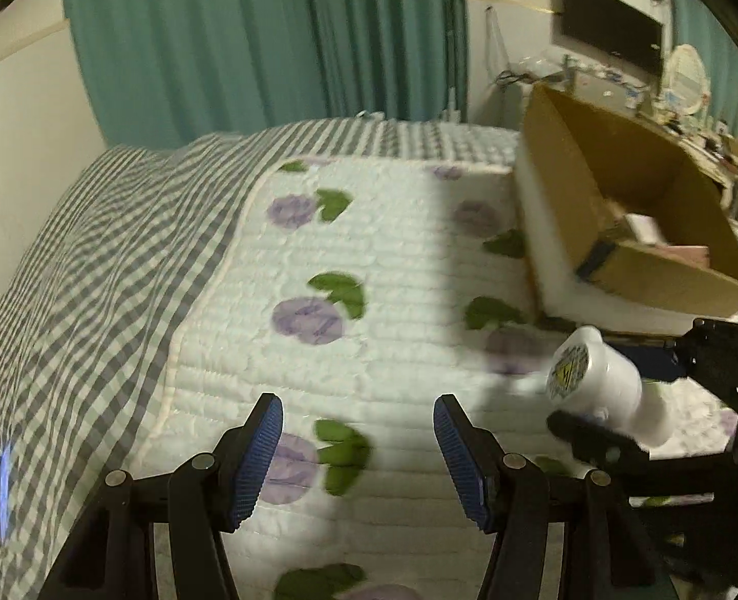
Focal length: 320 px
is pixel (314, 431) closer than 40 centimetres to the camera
Yes
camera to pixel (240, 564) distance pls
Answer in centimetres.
10.0 centimetres, roughly.
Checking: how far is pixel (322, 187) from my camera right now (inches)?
It's about 11.0 inches away.
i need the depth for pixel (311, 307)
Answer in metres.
It's 0.210 metres away.
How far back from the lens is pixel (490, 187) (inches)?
11.1 inches or so.
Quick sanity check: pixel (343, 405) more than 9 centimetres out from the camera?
Yes
